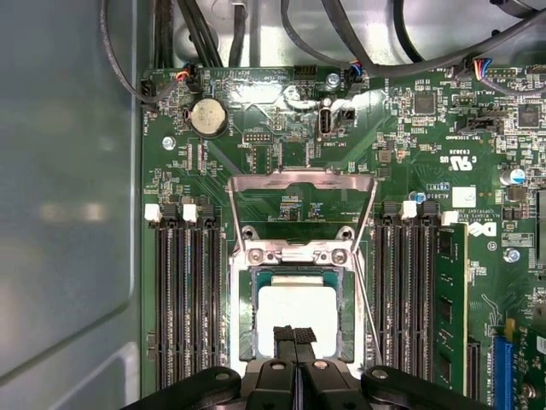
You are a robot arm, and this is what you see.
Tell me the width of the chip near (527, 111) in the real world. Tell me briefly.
Around 1.1 centimeters across.

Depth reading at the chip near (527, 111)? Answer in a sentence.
Its depth is about 18.8 centimeters.

